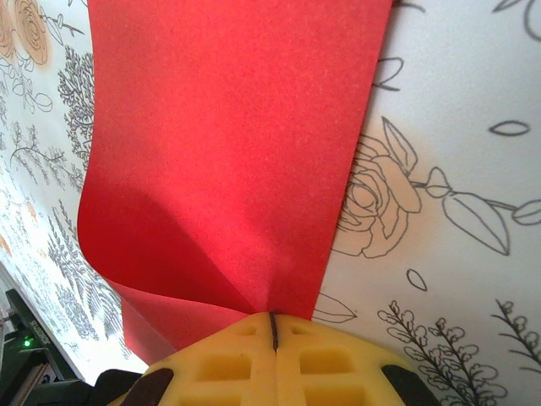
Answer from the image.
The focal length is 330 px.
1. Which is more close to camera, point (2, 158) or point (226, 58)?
point (226, 58)
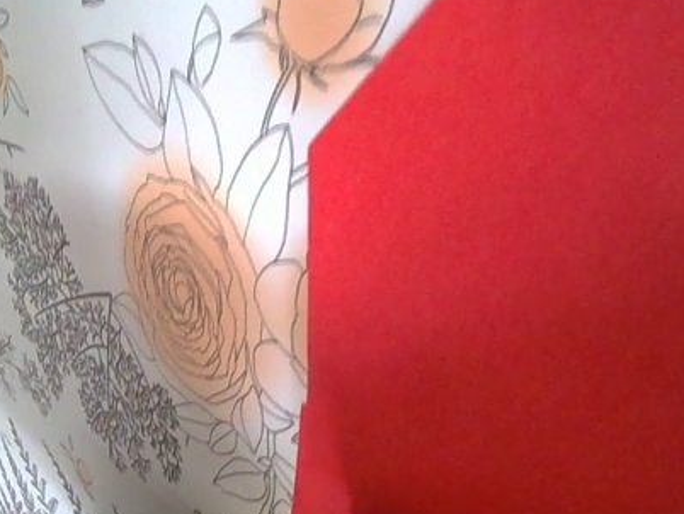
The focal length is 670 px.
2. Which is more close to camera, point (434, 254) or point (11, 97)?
point (434, 254)
